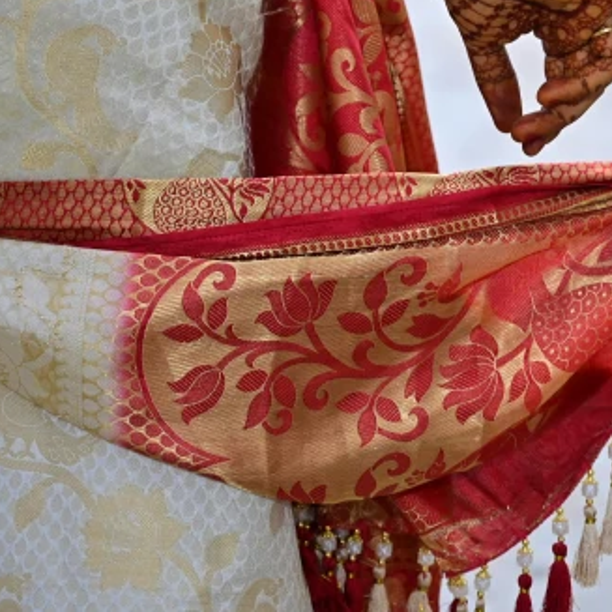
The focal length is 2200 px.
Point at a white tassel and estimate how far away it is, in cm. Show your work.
Location: (588, 536)
Edge pixels: (586, 586), (590, 470)
Size in the image = √((590 − 586)² + (586 − 470)²) = 116 px
Real size ≈ 6.0 cm
Distance from the camera = focal length × real size / size in the image = 2200 × 6.0 / 116 = 113.8 cm
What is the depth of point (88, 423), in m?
0.969
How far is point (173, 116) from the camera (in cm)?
100.2
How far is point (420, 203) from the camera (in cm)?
104.9
